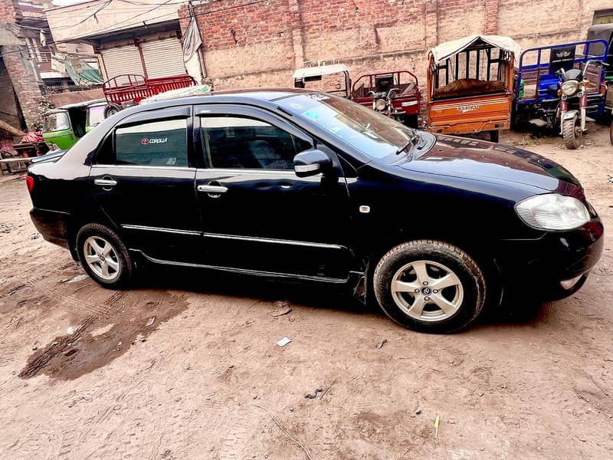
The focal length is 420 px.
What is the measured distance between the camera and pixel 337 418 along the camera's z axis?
7.54 feet

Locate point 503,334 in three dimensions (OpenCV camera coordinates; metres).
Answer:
(1.34, 0.71, 2.81)

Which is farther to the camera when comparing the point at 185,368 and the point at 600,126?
the point at 600,126

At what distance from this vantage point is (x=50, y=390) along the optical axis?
9.23 feet

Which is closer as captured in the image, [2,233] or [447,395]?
[447,395]

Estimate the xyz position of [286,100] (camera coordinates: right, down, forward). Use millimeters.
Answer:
(-158, -1004, 3229)

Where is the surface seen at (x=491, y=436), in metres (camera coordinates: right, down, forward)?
(0.92, 1.03, 2.07)

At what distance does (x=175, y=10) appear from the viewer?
17.7 m

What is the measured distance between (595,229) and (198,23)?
50.0ft

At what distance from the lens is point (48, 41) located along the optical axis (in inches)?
937

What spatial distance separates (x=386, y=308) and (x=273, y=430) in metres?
1.13

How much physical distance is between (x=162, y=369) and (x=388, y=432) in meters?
1.59

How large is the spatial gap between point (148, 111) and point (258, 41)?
12.1 meters

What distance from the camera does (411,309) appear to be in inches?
112

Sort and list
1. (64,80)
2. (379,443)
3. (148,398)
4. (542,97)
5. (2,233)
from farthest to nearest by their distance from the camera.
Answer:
(64,80)
(542,97)
(2,233)
(148,398)
(379,443)

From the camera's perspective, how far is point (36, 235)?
6.36m

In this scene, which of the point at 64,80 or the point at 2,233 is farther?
the point at 64,80

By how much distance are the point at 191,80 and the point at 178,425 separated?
13.7 meters

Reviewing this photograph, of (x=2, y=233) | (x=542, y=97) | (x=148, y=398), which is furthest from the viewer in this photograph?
(x=542, y=97)

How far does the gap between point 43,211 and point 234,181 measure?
2257 millimetres

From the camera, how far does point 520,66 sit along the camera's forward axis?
33.8 ft

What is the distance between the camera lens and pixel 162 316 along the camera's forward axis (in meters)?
3.58

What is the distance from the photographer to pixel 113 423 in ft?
8.01
